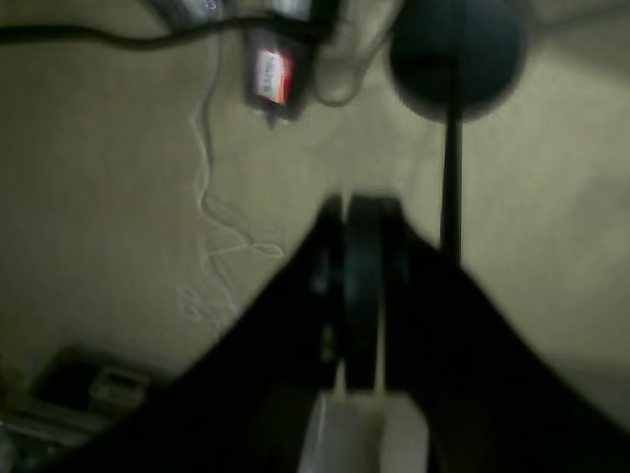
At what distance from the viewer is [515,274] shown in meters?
1.01

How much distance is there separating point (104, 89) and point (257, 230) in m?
0.43

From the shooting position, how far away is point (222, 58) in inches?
35.47

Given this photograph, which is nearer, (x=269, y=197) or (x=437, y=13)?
(x=437, y=13)

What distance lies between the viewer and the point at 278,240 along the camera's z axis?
3.798ft

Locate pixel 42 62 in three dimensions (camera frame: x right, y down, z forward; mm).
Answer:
(-546, -350, 1020)

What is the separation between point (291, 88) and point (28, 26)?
0.56 metres

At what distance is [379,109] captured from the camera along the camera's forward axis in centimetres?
87.5

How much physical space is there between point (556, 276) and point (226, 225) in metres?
0.80

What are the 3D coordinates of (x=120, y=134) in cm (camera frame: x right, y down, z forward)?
(-41.9, -22.2, 108.0)

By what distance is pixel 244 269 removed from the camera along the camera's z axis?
1258mm

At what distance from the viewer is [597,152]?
791 mm

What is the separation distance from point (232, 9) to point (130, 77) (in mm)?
277

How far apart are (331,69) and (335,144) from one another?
0.504 ft

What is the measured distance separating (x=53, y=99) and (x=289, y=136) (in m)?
0.52

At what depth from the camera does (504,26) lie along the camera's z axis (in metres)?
0.70

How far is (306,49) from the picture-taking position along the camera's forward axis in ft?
2.52

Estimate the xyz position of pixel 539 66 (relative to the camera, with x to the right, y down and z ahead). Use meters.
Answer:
(0.373, -0.282, 0.737)

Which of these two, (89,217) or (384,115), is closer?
(384,115)

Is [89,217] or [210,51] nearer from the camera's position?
[210,51]

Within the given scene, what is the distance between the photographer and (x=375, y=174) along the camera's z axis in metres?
0.97
